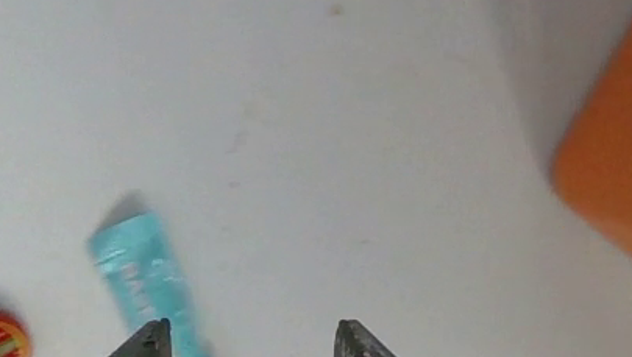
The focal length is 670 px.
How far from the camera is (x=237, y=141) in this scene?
238mm

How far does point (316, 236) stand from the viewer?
0.842 feet

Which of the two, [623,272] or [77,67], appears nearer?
[77,67]

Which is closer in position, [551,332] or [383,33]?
[383,33]

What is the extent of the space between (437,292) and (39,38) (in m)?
0.18

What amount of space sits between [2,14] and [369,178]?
0.14 meters

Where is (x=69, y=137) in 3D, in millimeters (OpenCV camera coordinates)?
(-80, -13, 214)

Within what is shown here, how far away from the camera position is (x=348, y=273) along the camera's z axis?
0.27 metres

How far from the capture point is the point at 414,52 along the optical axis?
10.32 inches

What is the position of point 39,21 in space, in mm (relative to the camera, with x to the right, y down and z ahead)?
(-85, -48, 205)

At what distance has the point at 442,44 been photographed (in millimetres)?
267

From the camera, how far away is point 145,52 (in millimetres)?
220

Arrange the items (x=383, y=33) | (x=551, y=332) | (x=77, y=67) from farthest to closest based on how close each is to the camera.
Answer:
(x=551, y=332), (x=383, y=33), (x=77, y=67)

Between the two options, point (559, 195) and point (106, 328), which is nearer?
point (106, 328)

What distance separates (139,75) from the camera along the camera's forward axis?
0.723ft

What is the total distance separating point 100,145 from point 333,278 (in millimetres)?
102

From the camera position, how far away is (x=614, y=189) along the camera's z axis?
269 mm

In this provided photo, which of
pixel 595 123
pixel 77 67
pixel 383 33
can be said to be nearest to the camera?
pixel 77 67

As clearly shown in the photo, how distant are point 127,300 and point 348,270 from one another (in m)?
0.09

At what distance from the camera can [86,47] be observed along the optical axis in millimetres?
212

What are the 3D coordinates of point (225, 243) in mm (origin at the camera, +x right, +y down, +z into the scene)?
(-33, 24, 242)

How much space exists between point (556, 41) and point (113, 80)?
17.9cm

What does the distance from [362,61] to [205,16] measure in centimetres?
6.1
